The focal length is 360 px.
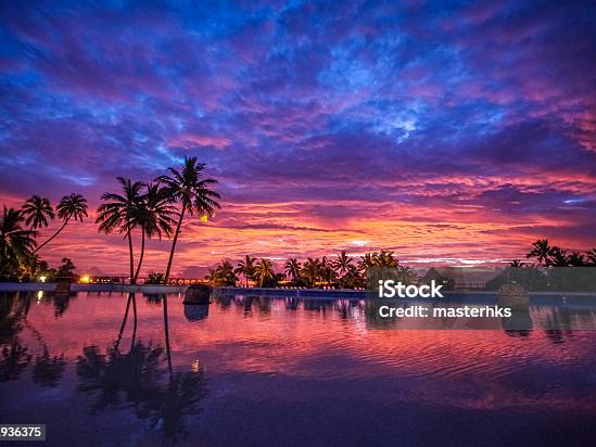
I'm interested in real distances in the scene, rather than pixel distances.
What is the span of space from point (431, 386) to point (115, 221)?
47053 millimetres

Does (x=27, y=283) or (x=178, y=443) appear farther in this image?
(x=27, y=283)

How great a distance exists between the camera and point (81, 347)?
10.2 meters

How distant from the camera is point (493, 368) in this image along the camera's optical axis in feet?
28.8

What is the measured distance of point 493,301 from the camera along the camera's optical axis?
33.5m

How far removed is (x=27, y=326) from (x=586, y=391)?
17.7 m

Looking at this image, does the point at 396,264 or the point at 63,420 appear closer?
the point at 63,420

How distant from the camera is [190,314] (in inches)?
821

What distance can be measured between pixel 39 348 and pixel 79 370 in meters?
3.12

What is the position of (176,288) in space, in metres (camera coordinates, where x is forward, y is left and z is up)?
(44.70, 14.99, -8.03)

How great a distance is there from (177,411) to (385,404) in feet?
11.2

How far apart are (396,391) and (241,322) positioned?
38.0 ft

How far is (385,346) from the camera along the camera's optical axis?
11.6 m

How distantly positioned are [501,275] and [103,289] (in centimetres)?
5477

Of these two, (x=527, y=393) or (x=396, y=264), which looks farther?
(x=396, y=264)

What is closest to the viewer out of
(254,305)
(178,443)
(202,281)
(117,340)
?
(178,443)

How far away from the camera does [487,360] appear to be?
9.62m

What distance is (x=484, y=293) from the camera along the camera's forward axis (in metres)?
36.6

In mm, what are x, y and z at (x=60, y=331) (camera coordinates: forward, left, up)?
(12962, 8446, -3855)

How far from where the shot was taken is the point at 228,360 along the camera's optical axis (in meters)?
9.09

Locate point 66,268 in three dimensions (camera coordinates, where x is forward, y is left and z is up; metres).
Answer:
(77.34, 49.03, -9.64)

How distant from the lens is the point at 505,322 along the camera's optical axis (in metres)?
18.9

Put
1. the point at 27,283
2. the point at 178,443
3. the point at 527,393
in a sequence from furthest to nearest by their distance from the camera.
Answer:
the point at 27,283 → the point at 527,393 → the point at 178,443
